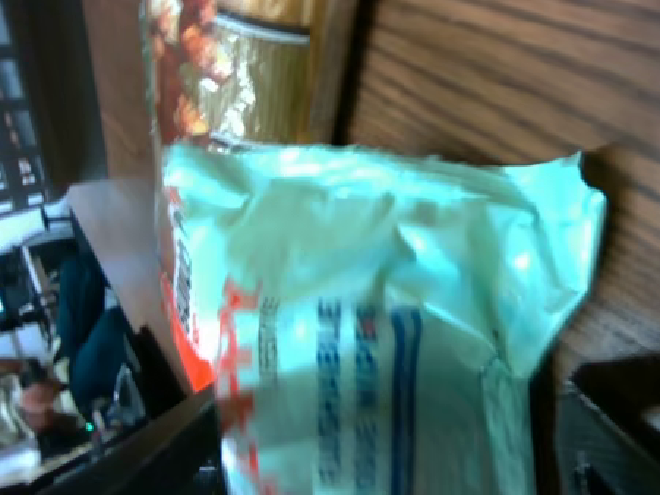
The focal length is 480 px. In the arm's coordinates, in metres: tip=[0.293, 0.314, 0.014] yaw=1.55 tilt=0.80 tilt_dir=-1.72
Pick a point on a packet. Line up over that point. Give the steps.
Packet: at (392, 270)
Where the gripper would land: (477, 353)
Error right in the picture ≈ 0.004 m
Error up in the picture ≈ 0.032 m
Picture right, in the arm's axes = (cos(yaw), sin(yaw)) = (cos(1.55), sin(1.55)) = (0.021, 1.000)
Picture up, in the arm's axes = (-sin(yaw), cos(yaw)) = (-1.000, 0.021)
Move = error right × picture right + error up × picture up = 0.004 × (0.021, 1.000) + 0.032 × (-1.000, 0.021) = (-0.032, 0.005) m
Target = tip + move = (0.293, 0.314) + (-0.032, 0.005) = (0.261, 0.319) m
Distance to move = √((-0.032)² + 0.005²) = 0.032 m
Lined up to begin with (within 0.02 m)? 0.032 ≥ 0.02, so no
